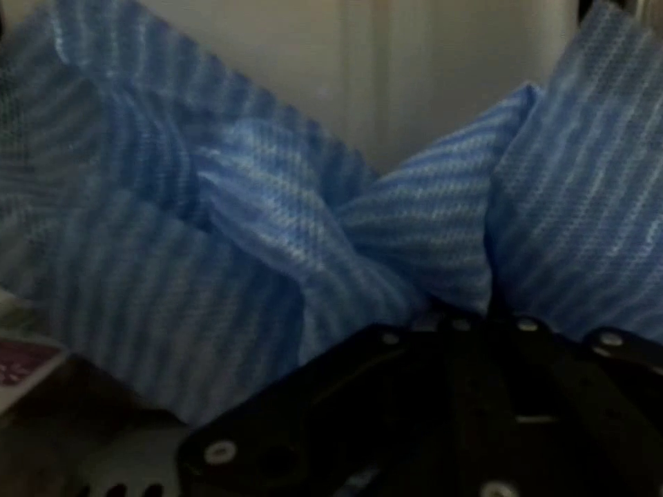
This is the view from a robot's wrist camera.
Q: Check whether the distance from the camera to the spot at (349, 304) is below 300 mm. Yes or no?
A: Yes
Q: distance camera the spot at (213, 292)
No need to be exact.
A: 152 mm
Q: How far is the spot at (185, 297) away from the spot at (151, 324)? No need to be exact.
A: 14 mm
